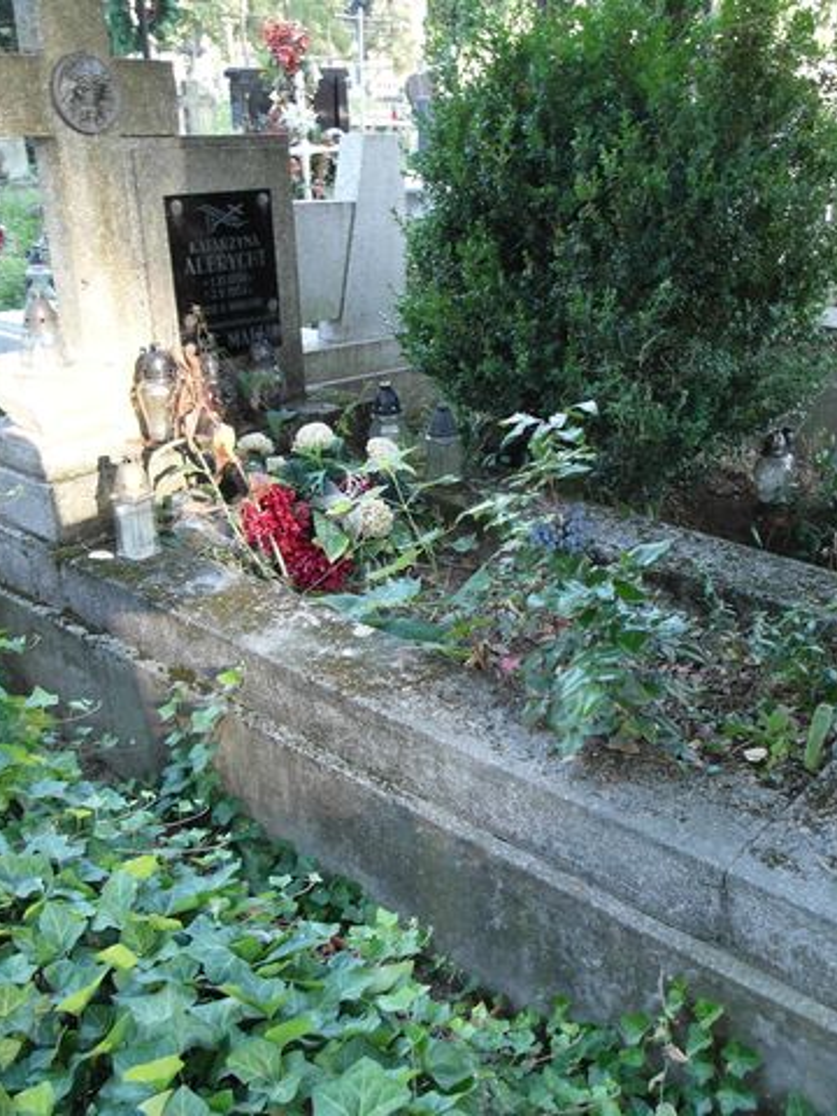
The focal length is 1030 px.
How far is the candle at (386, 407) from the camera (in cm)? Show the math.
Edges: (387, 380), (387, 438)
Real size ≈ 17.0 cm
Size in pixels = 438 − 380 = 58 px
Depth = focal length × real size / size in pixels = 1030 × 17.0 / 58 = 301.9 cm
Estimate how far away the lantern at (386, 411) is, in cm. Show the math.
Edges: (386, 379), (386, 438)
Real size ≈ 17.1 cm
Size in pixels = 438 − 379 = 59 px
Depth = focal length × real size / size in pixels = 1030 × 17.1 / 59 = 298.5 cm
